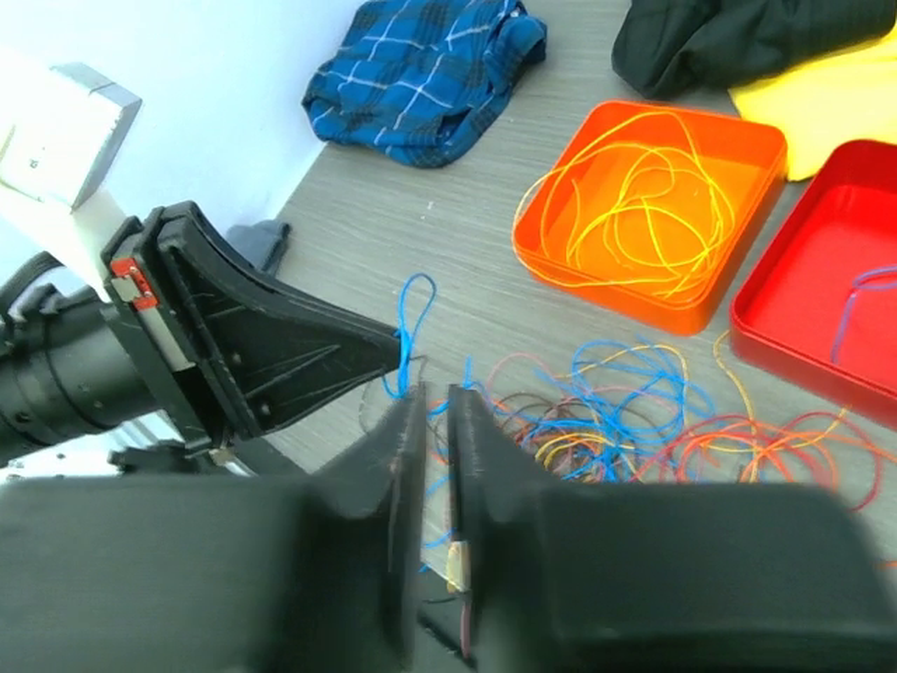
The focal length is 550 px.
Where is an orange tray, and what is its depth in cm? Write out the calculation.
Location: (642, 223)
Opposite edges: (606, 308), (688, 109)
Size in pixels = sqrt((688 - 606)**2 + (308 - 109)**2) = 215 px
Actual size ~ 19.6 cm
Depth = focal length * actual size / size in pixels = 550 * 19.6 / 215 = 50.1 cm
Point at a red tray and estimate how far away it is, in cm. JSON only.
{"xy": [838, 234], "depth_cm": 44.4}
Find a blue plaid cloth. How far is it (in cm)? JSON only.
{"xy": [422, 73], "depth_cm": 71.1}
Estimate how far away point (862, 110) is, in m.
0.458
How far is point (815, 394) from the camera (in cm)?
40.5
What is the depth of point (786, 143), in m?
0.440
